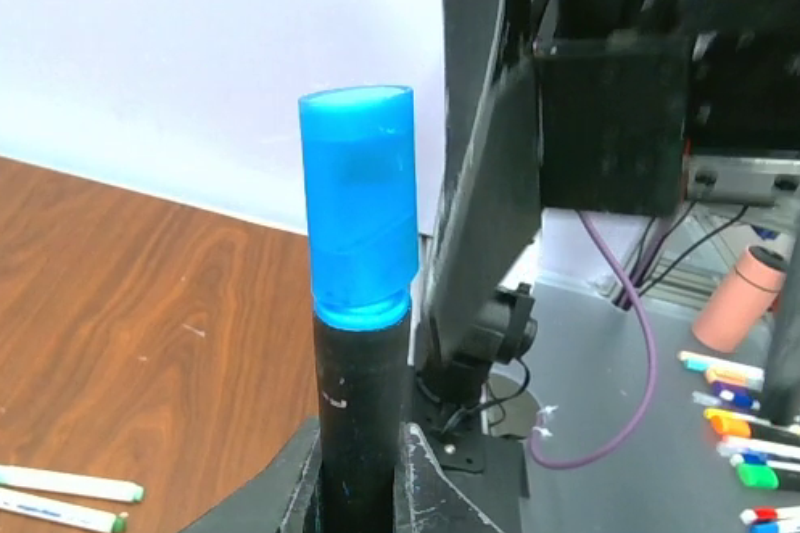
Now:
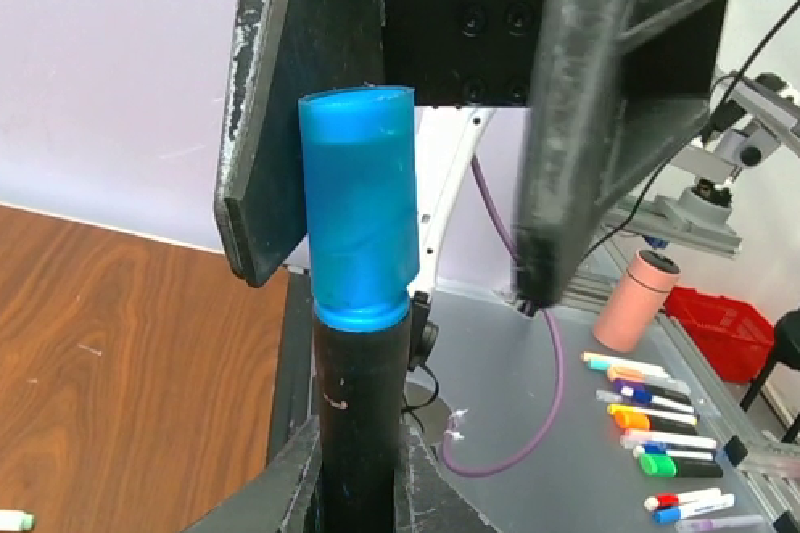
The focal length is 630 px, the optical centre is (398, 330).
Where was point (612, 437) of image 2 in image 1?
[708, 442]
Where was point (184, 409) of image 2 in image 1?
[279, 392]
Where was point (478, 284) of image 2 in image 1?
[574, 275]
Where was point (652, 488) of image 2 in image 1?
[750, 500]
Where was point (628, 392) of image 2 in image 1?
[728, 395]
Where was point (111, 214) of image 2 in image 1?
[214, 196]
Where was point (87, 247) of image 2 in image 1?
[192, 229]
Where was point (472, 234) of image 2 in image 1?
[568, 223]
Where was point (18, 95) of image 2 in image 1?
[133, 82]
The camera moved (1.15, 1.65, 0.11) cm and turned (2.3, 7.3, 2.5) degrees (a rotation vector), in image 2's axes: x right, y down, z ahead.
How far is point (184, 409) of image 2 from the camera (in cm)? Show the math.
Match in image 1: (279, 392)
Lens distortion: small
Without the rotation = (279, 392) rotated by (-2.3, -7.3, -2.5) degrees = (196, 427)
Parallax in y = 427 − 409 = 18 px
Pixels from centre = 427 − 330 = 97 px
Depth = (focal length × move down − pixels from centre × move ahead) ÷ parallax = (630 × 1.65 − 97 × 0.11) ÷ 18 = (1039.5 − 10.67) ÷ 18 = 1028.83 ÷ 18 = 57.2 cm
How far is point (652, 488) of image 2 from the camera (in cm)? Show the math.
Match in image 1: (750, 500)
Lens distortion: small
Without the rotation = (750, 500) rotated by (-2.3, -7.3, -2.5) degrees = (661, 503)
Parallax in y = 503 − 488 = 15 px
Pixels from centre = 503 − 330 = 173 px
Depth = (focal length × move down − pixels from centre × move ahead) ÷ parallax = (630 × 1.65 − 173 × 0.11) ÷ 15 = (1039.5 − 19.03) ÷ 15 = 1020.47 ÷ 15 = 68.0 cm
